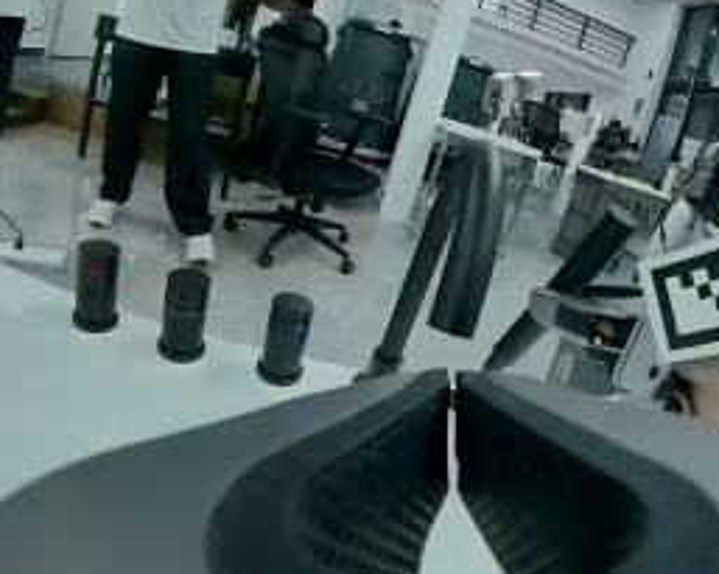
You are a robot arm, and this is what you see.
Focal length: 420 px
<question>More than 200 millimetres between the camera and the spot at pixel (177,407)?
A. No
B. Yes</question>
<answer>B. Yes</answer>
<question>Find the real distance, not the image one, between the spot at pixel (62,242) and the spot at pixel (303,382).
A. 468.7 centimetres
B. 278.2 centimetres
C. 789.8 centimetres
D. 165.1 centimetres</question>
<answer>D. 165.1 centimetres</answer>
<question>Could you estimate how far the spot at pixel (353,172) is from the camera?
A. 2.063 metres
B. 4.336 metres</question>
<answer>A. 2.063 metres</answer>
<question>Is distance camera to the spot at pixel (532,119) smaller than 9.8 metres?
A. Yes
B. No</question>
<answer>A. Yes</answer>
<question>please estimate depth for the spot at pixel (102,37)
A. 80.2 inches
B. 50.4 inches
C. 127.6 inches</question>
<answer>A. 80.2 inches</answer>
